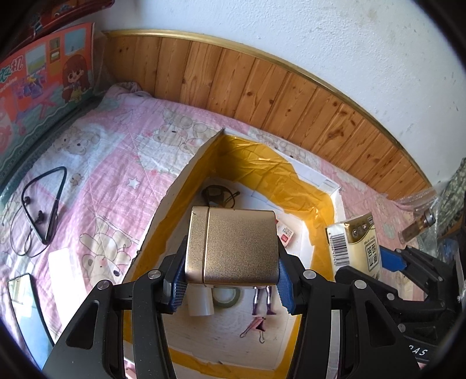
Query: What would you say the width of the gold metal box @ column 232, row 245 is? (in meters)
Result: 0.050
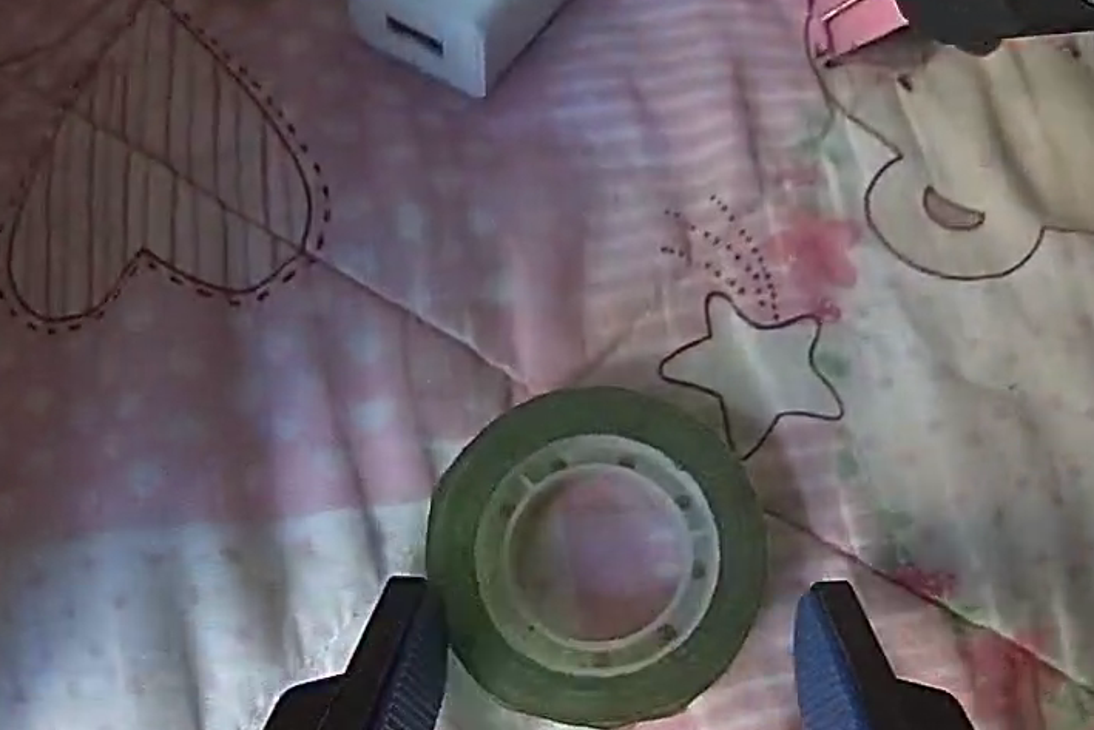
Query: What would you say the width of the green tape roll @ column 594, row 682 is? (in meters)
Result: 0.049
